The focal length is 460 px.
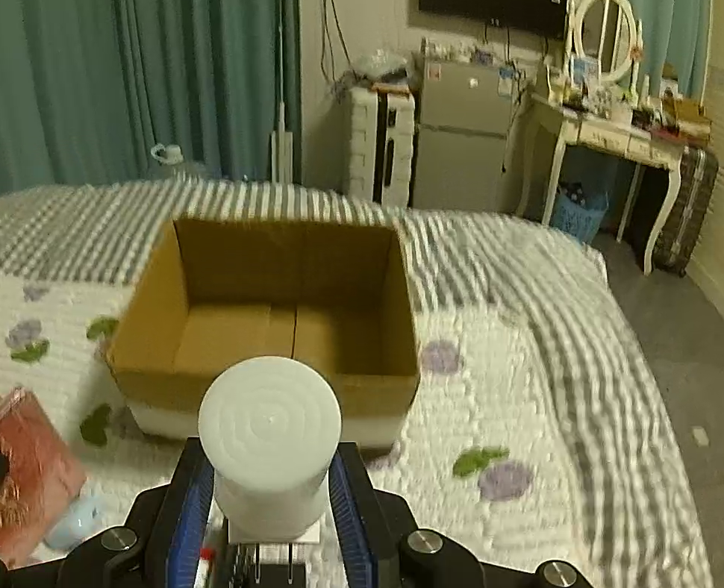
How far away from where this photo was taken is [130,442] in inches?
13.78

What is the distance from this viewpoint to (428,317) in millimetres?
490

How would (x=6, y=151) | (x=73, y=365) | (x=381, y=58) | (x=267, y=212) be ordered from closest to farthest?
(x=73, y=365), (x=267, y=212), (x=6, y=151), (x=381, y=58)

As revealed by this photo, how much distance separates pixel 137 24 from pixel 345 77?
43.33 inches

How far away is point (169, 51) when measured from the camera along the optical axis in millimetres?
1983

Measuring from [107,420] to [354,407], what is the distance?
0.234 metres

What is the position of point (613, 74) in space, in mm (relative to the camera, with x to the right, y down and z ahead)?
(1323, -1108, 1897)

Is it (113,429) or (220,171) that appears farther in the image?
(220,171)

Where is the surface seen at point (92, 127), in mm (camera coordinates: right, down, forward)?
(-1188, -804, 1756)

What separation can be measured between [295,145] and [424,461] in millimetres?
2174

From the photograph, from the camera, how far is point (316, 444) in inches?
3.65

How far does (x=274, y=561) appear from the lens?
261 millimetres

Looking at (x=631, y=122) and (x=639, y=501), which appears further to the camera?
(x=631, y=122)

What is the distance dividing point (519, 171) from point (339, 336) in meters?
2.071

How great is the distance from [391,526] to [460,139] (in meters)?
1.989

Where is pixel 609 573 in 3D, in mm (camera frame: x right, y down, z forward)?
(195, 193, 257)

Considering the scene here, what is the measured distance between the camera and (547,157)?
1995 mm

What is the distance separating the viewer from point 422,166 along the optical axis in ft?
6.358

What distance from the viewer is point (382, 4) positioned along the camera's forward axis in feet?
6.167

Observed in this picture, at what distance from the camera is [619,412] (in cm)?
37.0

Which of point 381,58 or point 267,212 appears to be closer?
point 267,212

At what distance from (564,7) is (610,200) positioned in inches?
40.85

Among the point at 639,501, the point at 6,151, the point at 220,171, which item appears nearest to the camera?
the point at 639,501
